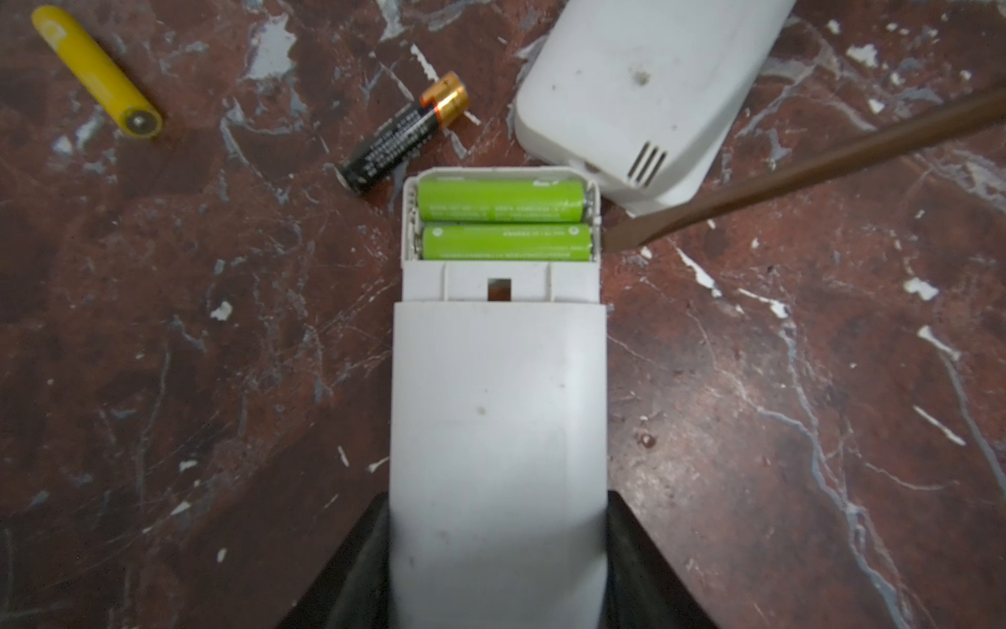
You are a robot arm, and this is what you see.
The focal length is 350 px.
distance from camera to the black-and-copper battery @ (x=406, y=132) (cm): 9.9
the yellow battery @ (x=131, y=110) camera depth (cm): 10.3
